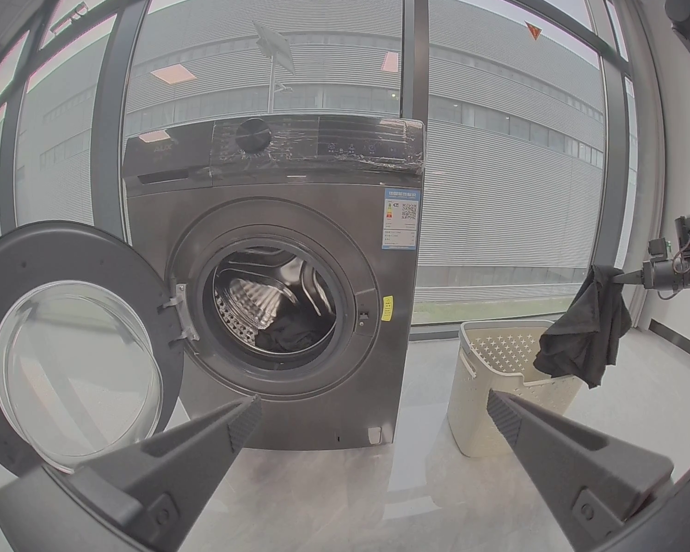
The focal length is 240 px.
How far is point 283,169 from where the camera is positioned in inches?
15.09

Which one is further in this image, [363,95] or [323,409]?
[363,95]

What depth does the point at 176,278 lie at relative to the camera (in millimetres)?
449

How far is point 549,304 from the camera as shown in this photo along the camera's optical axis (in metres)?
1.266

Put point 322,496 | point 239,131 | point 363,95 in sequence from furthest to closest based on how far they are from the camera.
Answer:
point 363,95 > point 322,496 > point 239,131

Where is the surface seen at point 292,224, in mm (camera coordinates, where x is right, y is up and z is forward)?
(-96, 92, 425)

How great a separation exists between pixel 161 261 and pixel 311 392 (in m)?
0.440

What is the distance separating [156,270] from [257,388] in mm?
347

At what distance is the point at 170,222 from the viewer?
40.7cm

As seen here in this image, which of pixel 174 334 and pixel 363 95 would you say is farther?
pixel 363 95

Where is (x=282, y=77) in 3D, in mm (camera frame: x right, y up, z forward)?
(-288, 852, 846)

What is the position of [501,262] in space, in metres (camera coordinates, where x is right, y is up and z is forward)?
(0.839, 0.073, 1.136)

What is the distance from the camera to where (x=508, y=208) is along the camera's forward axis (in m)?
1.037

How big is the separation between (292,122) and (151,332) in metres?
0.456

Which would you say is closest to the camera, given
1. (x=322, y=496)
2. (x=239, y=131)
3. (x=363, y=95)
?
(x=239, y=131)

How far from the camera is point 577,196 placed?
1.026 metres

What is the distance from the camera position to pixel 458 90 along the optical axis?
83.6 cm

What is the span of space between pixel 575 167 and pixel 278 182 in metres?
1.656

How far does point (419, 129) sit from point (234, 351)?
1.978ft

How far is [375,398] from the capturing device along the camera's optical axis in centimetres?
55.3

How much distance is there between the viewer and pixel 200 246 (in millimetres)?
431

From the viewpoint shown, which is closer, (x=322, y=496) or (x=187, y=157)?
(x=187, y=157)

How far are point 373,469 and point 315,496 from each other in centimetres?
17.7
